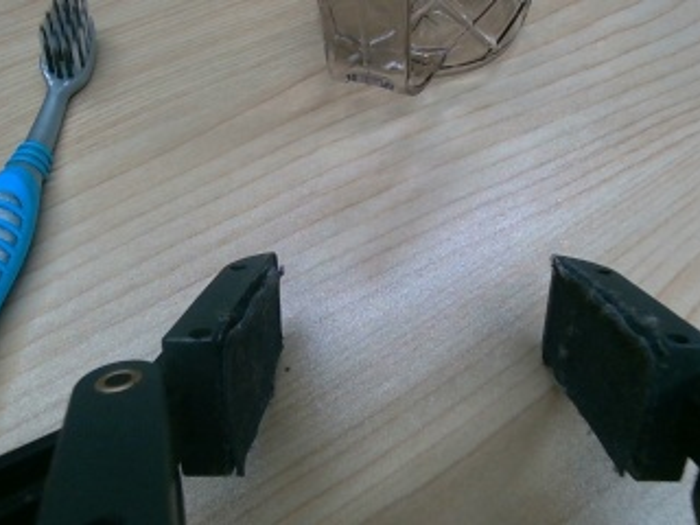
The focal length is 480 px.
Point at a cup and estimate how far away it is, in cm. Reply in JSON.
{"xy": [397, 40], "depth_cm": 13.3}
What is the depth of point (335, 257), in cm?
11.8
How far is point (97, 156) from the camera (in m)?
0.134
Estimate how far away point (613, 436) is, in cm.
7.2
